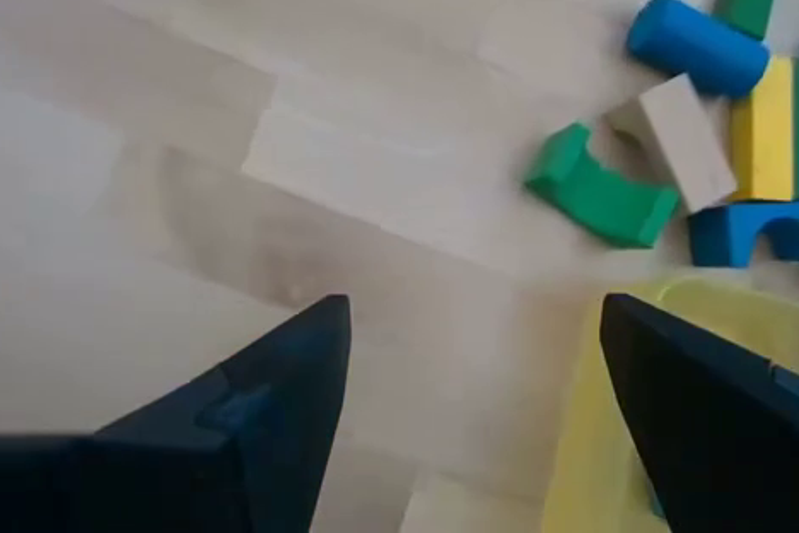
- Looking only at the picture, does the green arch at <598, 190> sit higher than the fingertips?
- Yes.
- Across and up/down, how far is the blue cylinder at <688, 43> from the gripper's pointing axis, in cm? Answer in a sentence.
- The sideways and vertical offset from the gripper's axis to the blue cylinder at <688, 43> is 11.2 cm right and 4.3 cm up.
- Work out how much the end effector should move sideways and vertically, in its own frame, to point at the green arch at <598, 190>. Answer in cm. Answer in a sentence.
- To center the green arch at <598, 190> on the tool axis, the gripper moves 6.5 cm right and 2.0 cm down.
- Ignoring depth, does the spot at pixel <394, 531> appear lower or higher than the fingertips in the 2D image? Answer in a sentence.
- In the 2D image, the spot at pixel <394, 531> appears lower than the fingertips.
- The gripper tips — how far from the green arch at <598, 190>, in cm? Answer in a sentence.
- Right now, the green arch at <598, 190> is 16.2 cm from the gripper tips.
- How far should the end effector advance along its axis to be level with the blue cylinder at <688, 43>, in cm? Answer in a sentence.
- In the pointing direction, the distance still to close between the jaws and the blue cylinder at <688, 43> is 18.1 cm.
